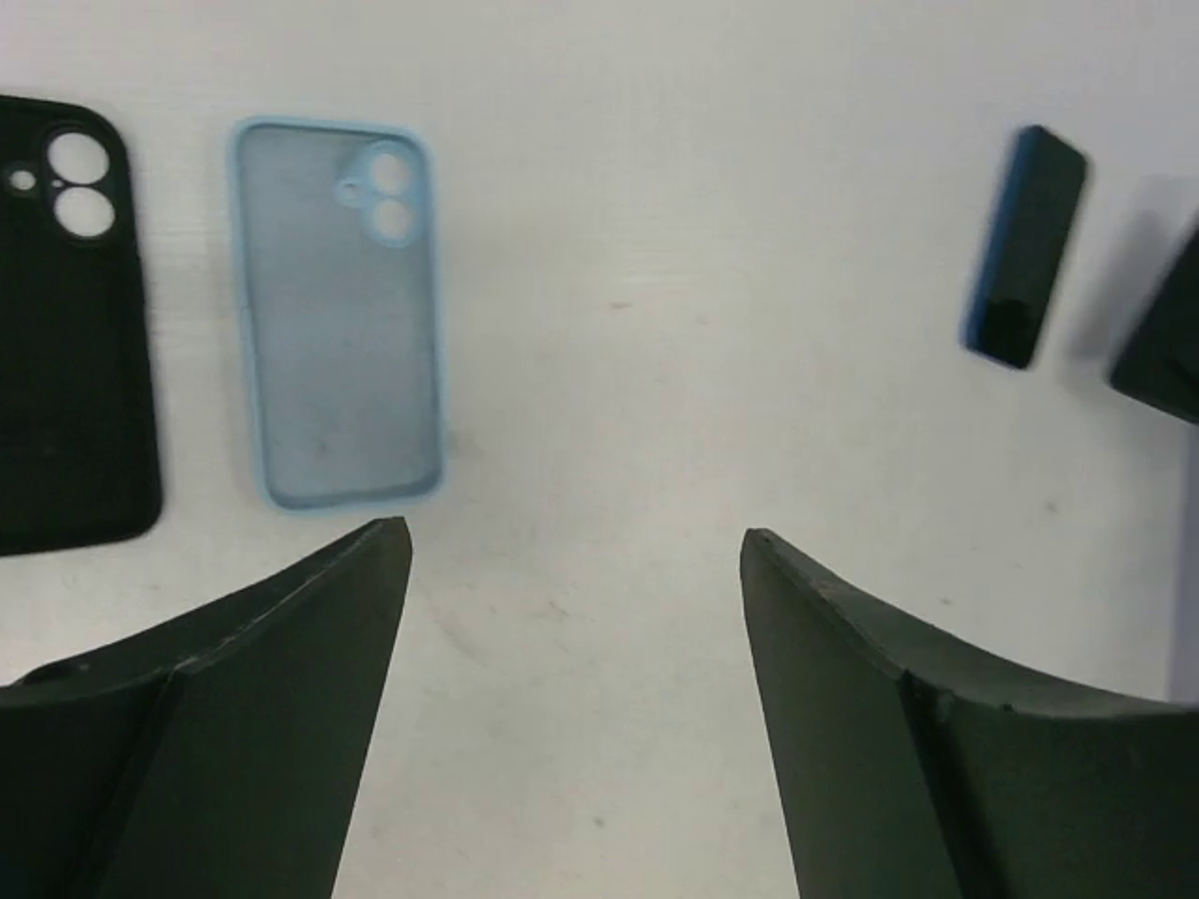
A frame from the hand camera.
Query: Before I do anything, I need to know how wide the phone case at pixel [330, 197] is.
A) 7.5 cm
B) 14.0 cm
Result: A
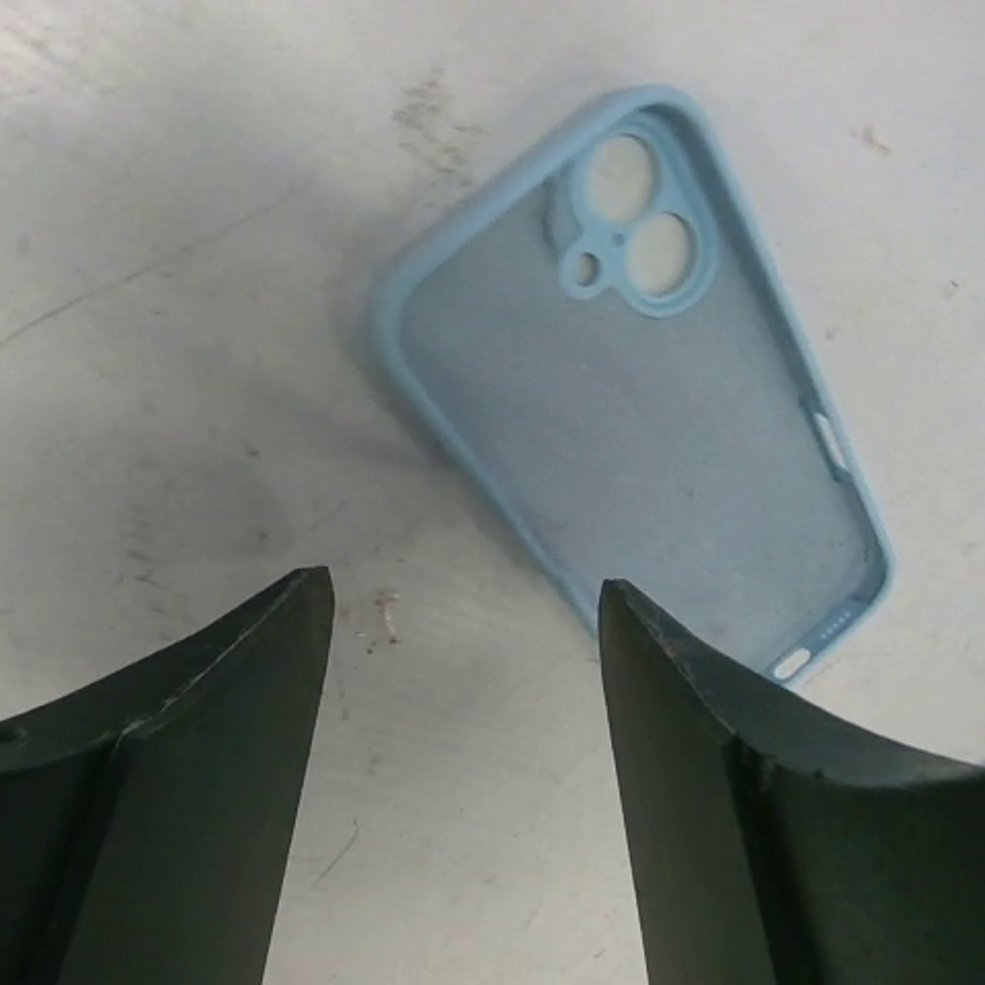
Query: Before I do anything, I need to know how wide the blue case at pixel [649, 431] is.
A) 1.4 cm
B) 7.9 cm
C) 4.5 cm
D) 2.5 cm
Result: B
